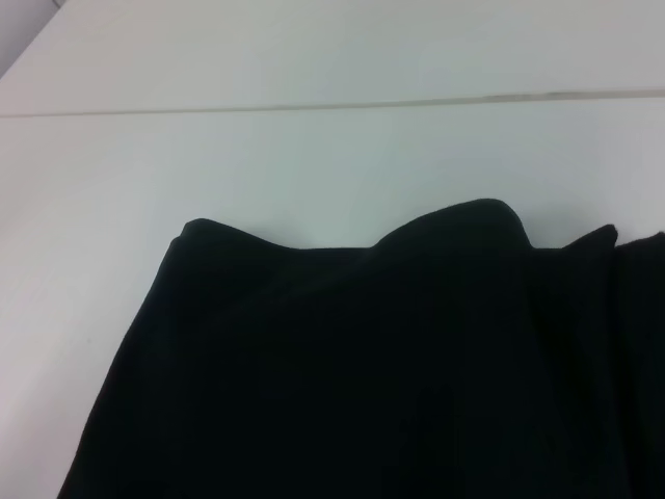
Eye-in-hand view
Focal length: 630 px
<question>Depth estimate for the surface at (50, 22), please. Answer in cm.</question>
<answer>69.7 cm.</answer>
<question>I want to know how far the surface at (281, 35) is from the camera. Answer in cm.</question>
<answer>46.6 cm.</answer>
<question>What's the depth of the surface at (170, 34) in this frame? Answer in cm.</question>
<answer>54.7 cm.</answer>
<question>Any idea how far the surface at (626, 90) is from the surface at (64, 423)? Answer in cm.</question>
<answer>32.0 cm.</answer>
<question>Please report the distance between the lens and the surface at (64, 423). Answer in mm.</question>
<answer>325 mm.</answer>
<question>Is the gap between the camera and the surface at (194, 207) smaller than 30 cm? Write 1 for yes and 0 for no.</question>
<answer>0</answer>
